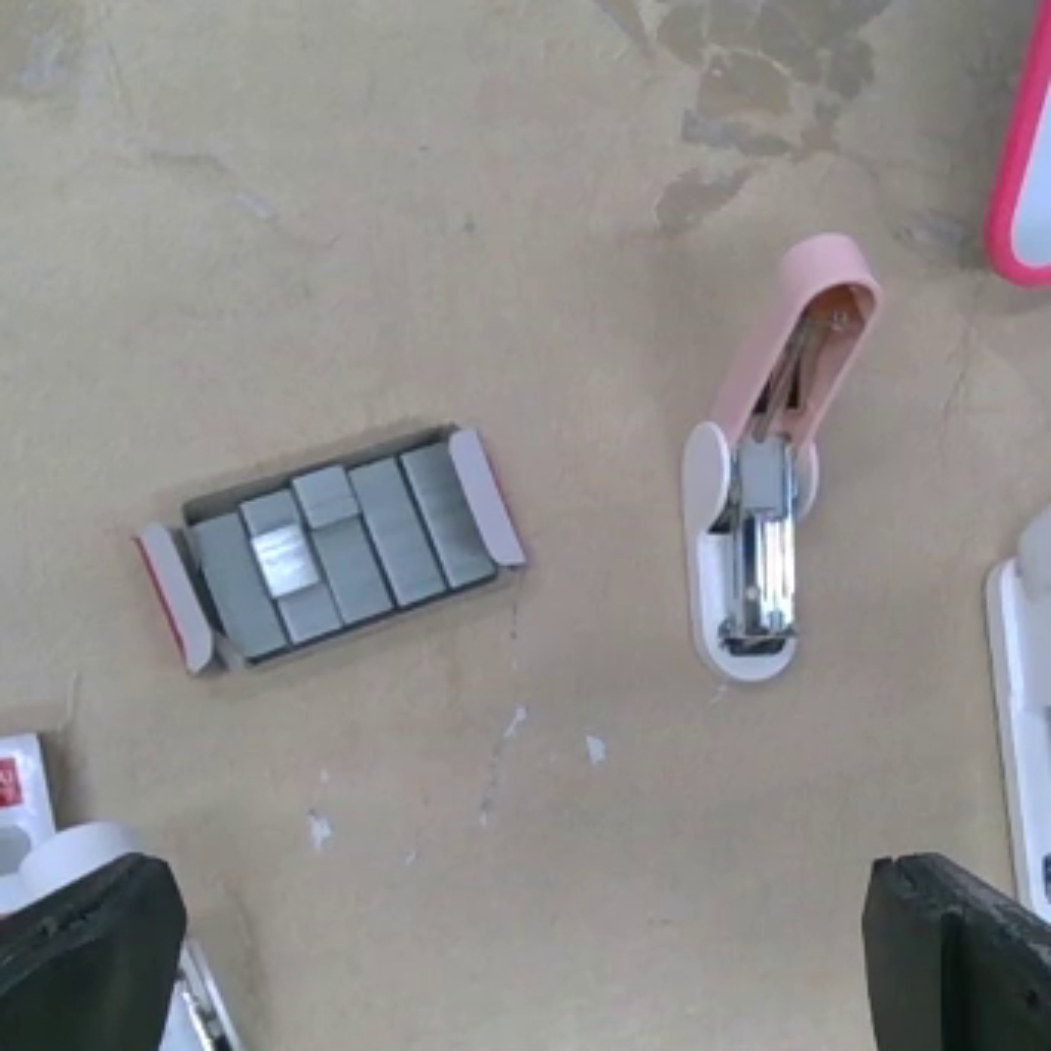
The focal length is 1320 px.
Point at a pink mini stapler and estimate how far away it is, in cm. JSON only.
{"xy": [753, 459], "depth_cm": 33.1}
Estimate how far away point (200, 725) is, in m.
0.30
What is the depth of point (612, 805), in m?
0.33
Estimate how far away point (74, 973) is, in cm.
11.6
